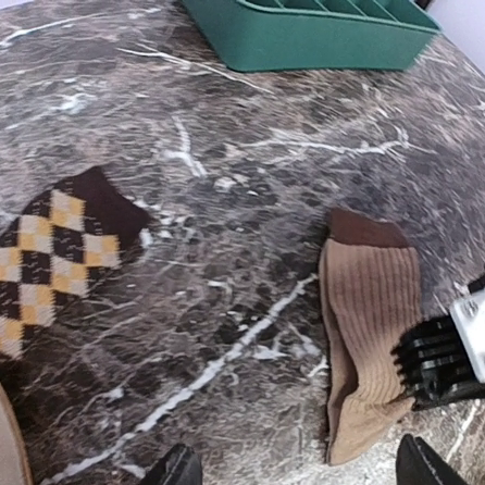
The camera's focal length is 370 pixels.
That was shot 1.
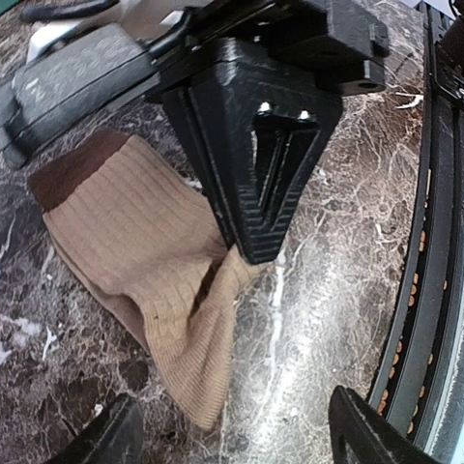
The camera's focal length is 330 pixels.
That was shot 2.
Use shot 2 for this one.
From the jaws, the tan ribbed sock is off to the left as seen in the photo.
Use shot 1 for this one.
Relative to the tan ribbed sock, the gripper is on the left.
